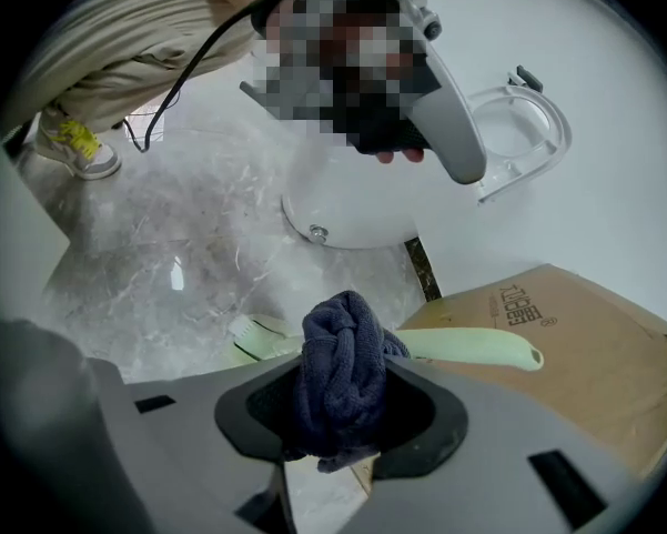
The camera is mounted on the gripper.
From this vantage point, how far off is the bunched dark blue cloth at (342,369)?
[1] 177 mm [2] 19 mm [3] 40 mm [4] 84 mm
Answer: [4] 84 mm
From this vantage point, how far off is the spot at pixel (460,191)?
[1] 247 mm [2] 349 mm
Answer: [2] 349 mm
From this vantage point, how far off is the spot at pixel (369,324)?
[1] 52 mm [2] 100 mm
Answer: [2] 100 mm
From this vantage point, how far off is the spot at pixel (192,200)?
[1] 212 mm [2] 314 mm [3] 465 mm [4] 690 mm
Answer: [2] 314 mm
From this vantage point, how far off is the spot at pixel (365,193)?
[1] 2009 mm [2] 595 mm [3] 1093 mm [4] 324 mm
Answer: [4] 324 mm
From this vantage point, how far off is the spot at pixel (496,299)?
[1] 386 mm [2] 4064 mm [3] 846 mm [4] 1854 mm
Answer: [1] 386 mm
